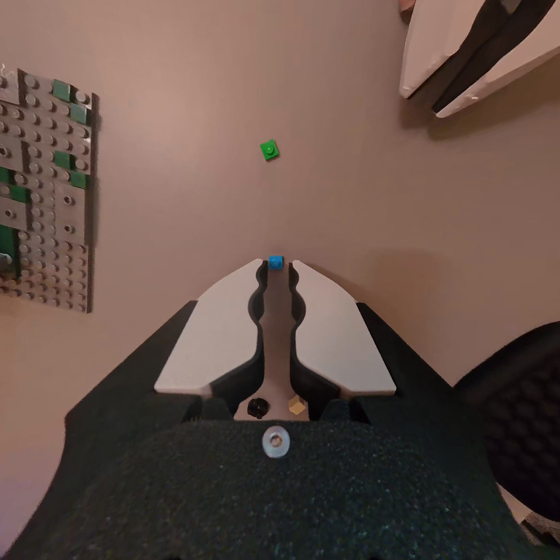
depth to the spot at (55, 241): 5.5 in.
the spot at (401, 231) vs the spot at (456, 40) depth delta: 2.4 in.
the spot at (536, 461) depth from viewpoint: 6.8 in.
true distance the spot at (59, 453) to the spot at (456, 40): 14.1 in.
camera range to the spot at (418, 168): 5.2 in.
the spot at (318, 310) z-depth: 3.6 in.
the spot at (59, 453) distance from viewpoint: 7.8 in.
